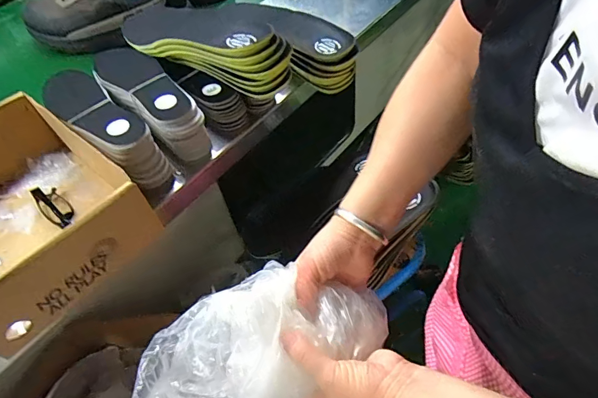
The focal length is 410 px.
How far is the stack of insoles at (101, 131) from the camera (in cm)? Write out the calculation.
Endpoints: (51, 76), (172, 182)
Real size ~ 22.1 cm
Size in pixels = sqrt((172 - 51)**2 + (182 - 76)**2) = 161 px
Depth = focal length * real size / size in pixels = 410 * 22.1 / 161 = 56.3 cm
